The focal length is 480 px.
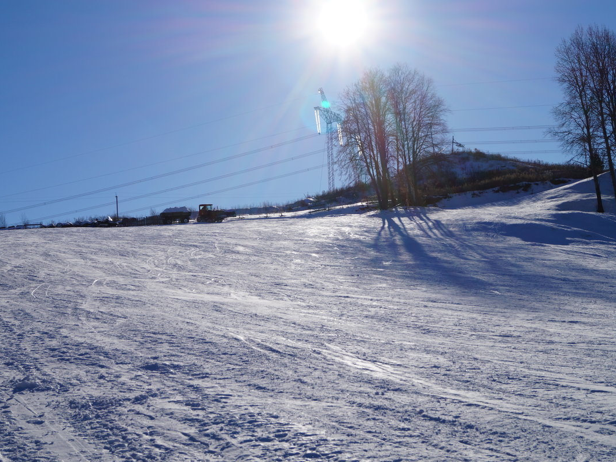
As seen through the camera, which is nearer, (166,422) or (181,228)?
(166,422)

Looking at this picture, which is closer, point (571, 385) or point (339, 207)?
point (571, 385)

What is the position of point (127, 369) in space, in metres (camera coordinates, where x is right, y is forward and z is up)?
(-1.99, 5.24, -1.53)

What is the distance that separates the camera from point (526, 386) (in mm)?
4831

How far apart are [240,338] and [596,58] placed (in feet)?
102

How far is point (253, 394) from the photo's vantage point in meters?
4.60

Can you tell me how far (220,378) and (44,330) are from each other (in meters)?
3.44

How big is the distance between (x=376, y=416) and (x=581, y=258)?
14.4m

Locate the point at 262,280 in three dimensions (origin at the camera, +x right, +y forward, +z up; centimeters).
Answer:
(-116, 1224, -128)

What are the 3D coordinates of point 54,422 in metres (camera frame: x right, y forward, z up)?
(-2.17, 4.04, -1.64)

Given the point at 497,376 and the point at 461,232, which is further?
the point at 461,232

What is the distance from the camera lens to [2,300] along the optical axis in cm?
909

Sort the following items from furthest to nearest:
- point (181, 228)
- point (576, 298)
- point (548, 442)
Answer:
1. point (181, 228)
2. point (576, 298)
3. point (548, 442)

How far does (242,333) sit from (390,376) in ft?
8.16

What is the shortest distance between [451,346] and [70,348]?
4.92 m

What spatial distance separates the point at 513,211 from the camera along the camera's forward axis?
29463 millimetres

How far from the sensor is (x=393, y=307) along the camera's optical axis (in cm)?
914

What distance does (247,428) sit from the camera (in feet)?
12.7

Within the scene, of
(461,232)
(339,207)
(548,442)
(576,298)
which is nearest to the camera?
(548,442)

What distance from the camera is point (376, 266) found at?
1467cm

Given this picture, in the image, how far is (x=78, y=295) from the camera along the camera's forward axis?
9593 millimetres

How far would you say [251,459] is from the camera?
344 cm

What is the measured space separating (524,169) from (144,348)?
2241 inches
